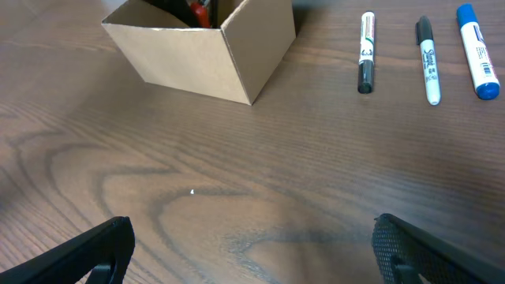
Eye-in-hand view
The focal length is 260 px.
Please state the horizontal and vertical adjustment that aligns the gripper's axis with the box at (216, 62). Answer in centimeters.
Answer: 3.5 left, 3.6 up
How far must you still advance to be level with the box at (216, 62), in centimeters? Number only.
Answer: 19.7
